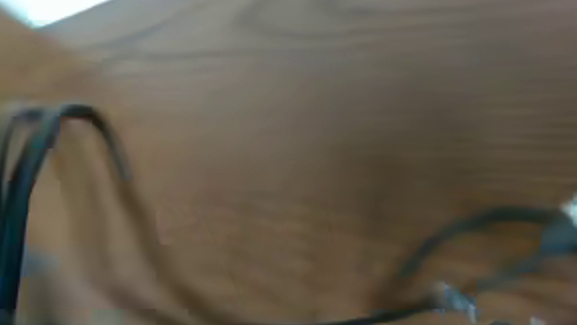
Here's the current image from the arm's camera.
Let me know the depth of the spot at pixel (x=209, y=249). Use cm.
About 44.1 centimetres.

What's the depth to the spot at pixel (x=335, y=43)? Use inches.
Maybe 18.3 inches.

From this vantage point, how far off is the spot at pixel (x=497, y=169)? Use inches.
It's about 13.1 inches away.

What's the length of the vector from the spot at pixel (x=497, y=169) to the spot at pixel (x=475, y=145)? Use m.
It's about 0.021 metres.

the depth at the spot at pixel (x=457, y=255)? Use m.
Maybe 0.322 metres.

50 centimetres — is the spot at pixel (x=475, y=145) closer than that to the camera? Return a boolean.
true

